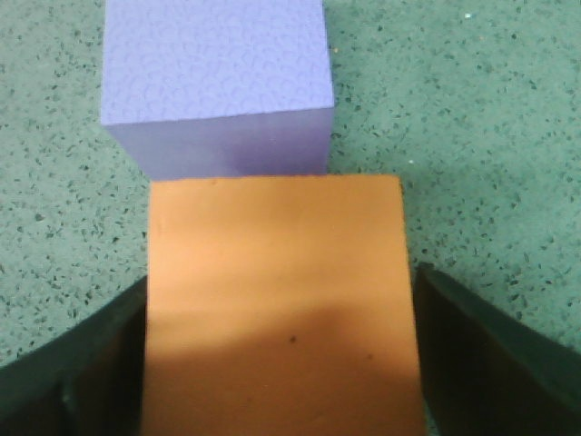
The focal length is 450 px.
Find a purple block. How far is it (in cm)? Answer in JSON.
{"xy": [219, 86], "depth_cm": 11.4}
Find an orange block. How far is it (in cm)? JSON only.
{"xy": [281, 333], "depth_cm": 8.9}
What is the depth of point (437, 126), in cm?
17.5
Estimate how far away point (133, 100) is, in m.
0.114
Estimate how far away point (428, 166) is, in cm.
17.0
